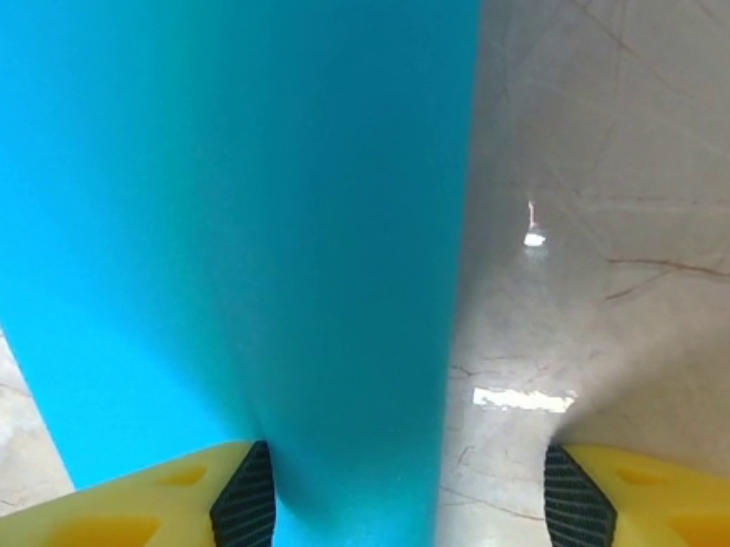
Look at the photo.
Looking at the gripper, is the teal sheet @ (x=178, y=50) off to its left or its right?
left

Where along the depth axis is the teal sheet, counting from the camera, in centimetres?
approximately 7.1 cm

